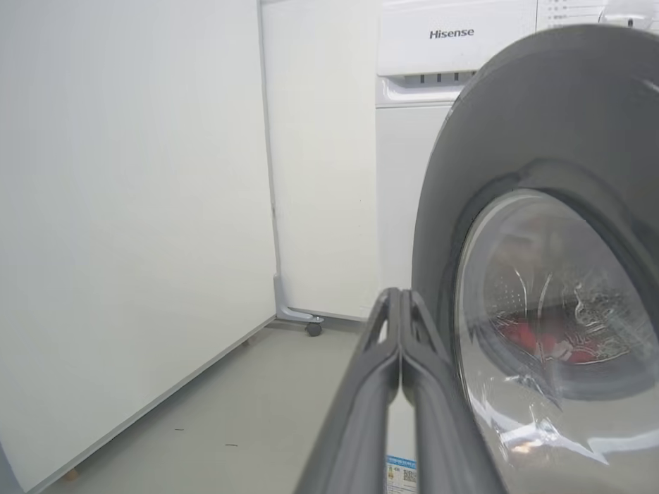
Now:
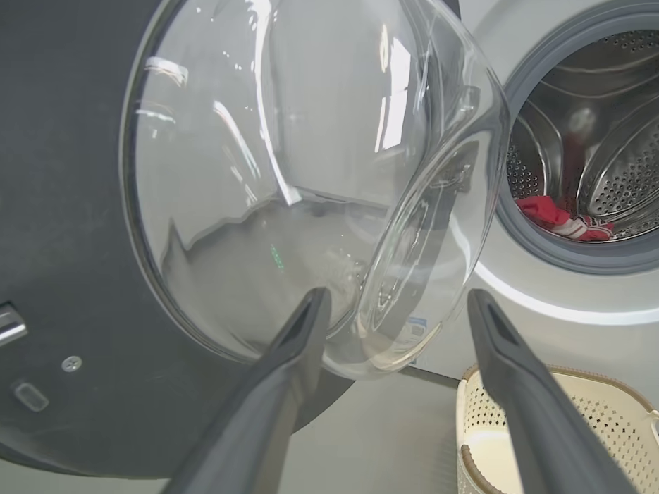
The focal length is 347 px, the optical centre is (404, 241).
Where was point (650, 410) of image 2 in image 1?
out of view
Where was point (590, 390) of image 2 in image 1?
out of view
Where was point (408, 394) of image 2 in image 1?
out of view
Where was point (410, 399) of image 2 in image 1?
out of view
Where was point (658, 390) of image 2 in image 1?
out of view
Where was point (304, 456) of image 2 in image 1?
out of view
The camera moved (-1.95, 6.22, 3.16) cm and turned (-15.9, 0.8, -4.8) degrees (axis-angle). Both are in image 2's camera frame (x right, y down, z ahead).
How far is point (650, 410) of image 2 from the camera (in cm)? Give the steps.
In image 1: out of view, so can't triangulate
Depth by eye ≈ 43.9 cm
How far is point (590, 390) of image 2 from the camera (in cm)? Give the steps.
In image 1: out of view, so can't triangulate
Depth by eye ≈ 49.3 cm
